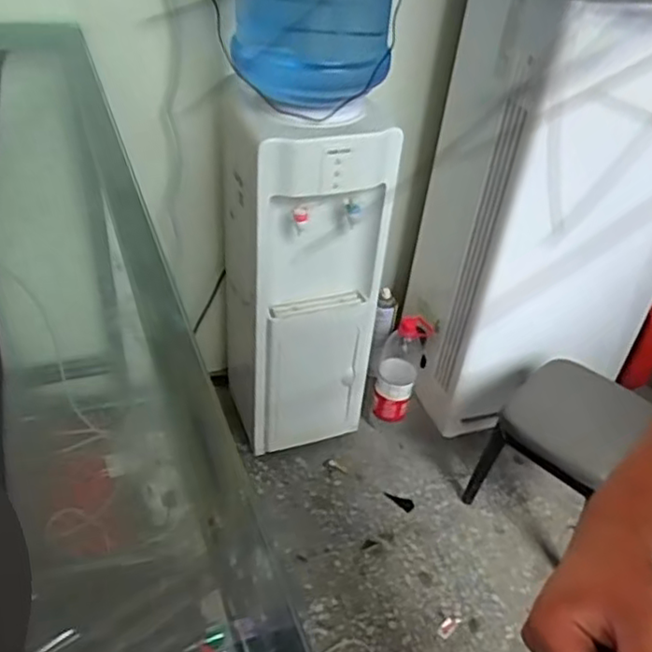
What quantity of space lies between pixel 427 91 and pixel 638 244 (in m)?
0.54

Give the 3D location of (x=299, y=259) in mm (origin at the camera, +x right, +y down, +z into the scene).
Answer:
(-48, -120, 1183)

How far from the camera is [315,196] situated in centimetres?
107.6

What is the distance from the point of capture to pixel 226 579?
36.3 centimetres

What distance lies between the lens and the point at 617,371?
1.55m

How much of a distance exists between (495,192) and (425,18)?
1.027ft

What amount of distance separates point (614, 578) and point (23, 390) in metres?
1.32

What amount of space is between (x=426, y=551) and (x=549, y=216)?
69.2 cm

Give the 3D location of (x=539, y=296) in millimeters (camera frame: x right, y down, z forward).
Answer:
(435, -60, 1342)

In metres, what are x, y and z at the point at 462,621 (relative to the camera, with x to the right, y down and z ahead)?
(0.250, 0.541, 1.206)

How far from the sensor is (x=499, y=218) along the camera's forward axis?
1.19m

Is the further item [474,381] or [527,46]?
[474,381]

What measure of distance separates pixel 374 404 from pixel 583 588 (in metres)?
1.15

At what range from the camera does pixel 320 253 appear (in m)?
1.19

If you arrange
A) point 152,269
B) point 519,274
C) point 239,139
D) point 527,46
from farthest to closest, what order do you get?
point 519,274
point 239,139
point 527,46
point 152,269

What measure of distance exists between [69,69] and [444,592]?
3.611ft

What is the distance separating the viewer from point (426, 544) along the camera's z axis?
4.354ft

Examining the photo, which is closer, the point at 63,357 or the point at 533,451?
the point at 533,451

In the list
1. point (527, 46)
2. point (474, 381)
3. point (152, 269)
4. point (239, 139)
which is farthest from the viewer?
point (474, 381)

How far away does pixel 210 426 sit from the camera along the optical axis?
17.43 inches

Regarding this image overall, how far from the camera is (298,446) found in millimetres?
1471

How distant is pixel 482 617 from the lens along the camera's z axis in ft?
3.98

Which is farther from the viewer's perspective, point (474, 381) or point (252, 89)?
point (474, 381)
